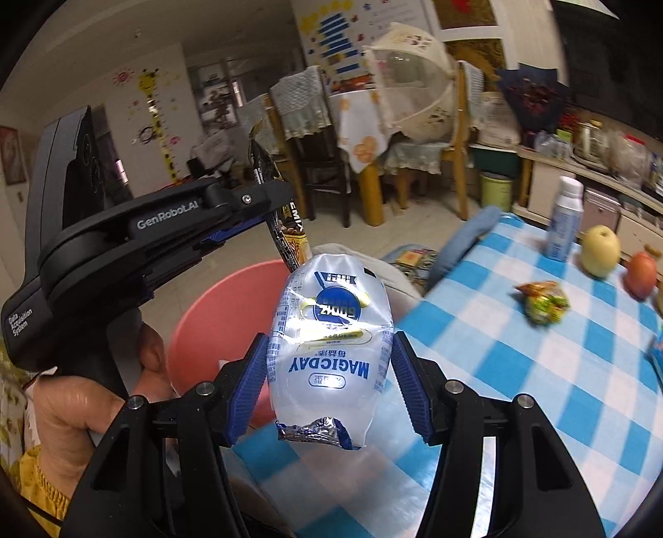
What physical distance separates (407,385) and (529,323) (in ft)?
0.835

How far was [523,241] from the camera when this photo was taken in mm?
362

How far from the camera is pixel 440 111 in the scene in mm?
976

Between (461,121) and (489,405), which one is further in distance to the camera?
(461,121)

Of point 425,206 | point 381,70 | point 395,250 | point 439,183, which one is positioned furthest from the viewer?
point 439,183

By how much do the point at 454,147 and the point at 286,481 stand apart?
1.428m

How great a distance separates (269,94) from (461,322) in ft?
5.033

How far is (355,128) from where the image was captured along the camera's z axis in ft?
3.627

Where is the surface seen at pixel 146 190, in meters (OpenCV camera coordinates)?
(-2.240, -1.002, 2.341)

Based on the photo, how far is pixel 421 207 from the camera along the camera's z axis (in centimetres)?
154.3

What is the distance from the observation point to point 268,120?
1.311m

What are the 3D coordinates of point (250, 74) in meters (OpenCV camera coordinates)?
(-1.498, -3.621, 3.392)

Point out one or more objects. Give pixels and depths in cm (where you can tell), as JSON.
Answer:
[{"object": "white spray bottle", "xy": [563, 219]}, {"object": "red fruit", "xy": [641, 275]}, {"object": "blue checked tablecloth", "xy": [528, 362], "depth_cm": 20.0}, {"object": "clear white plastic pouch", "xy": [331, 331]}, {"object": "yellow apple", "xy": [600, 250]}, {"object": "crumpled colourful wrapper", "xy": [545, 303], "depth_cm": 21.7}]

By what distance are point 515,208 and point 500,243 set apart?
1.102 metres

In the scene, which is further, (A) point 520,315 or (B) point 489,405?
(A) point 520,315

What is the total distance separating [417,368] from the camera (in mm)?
89

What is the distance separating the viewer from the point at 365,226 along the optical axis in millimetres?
1491

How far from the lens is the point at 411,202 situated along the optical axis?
5.401 feet
